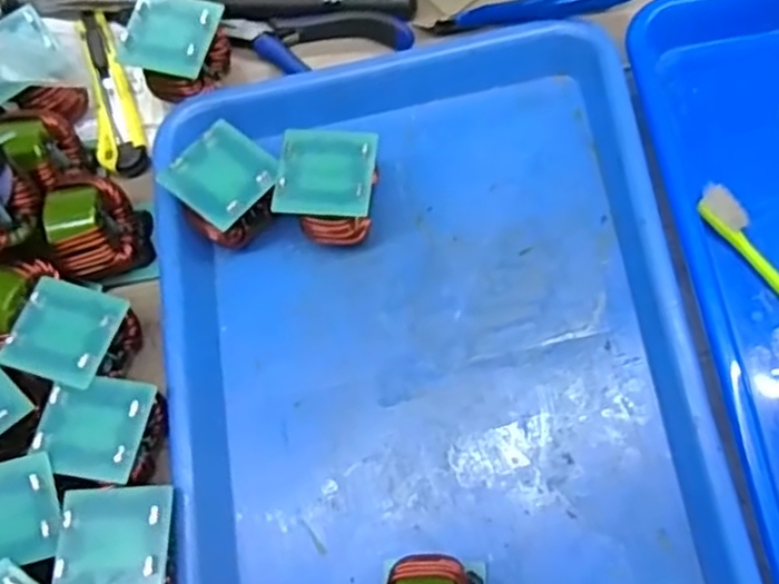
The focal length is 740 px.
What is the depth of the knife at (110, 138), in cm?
41.6
